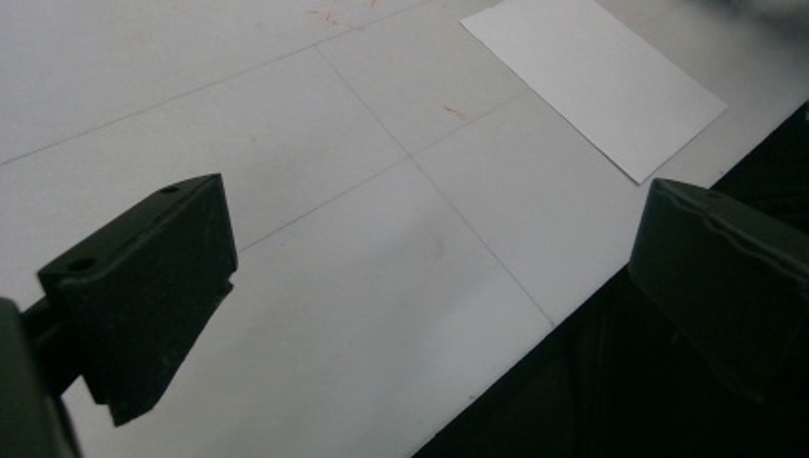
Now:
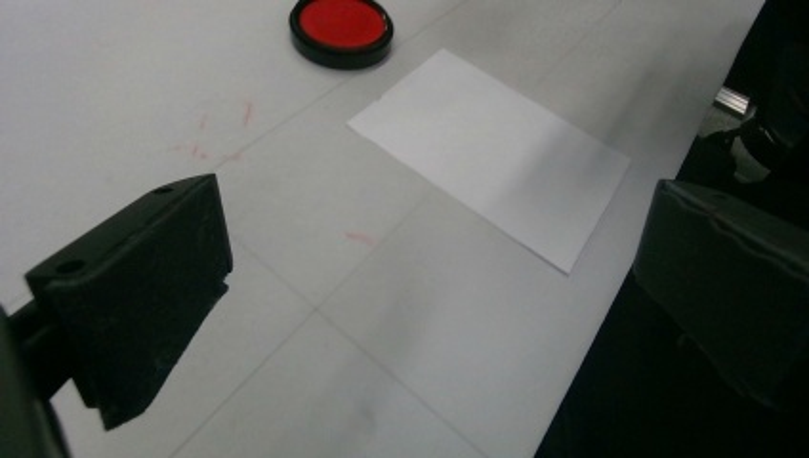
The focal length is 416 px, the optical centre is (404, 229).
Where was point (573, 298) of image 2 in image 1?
[639, 204]
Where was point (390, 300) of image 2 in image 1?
[472, 164]
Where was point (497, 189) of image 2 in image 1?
[587, 102]
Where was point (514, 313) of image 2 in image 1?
[580, 202]
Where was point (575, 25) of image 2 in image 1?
out of view
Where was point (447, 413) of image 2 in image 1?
[505, 258]
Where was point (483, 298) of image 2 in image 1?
[555, 183]
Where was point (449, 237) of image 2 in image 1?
[534, 129]
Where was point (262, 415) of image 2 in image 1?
[354, 218]
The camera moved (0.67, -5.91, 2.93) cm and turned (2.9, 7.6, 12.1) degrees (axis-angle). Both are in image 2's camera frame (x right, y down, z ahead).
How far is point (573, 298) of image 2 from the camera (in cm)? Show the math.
Match in image 1: (639, 204)
Lens distortion: small
Without the rotation = (639, 204) rotated by (-2.9, -7.6, -12.1) degrees = (563, 186)
Disparity in y = 186 - 298 = -112 px
Pixels from centre = 186 - 229 = -43 px
Depth = (focal length × move down - pixels from centre × move ahead) / disparity = (416 × (-5.91) - (-43) × 2.93) / (-112) = (-2458.56 - (-125.99)) / (-112) = -2332.57 / (-112) = 20.8 cm
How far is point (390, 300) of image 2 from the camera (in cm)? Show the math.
Match in image 1: (472, 164)
Lens distortion: small
Without the rotation = (472, 164) rotated by (-2.9, -7.6, -12.1) degrees = (404, 179)
Disparity in y = 179 - 300 = -121 px
Pixels from centre = 179 - 229 = -50 px
Depth = (focal length × move down - pixels from centre × move ahead) / disparity = (416 × (-5.91) - (-50) × 2.93) / (-121) = (-2458.56 - (-146.5)) / (-121) = -2312.06 / (-121) = 19.1 cm
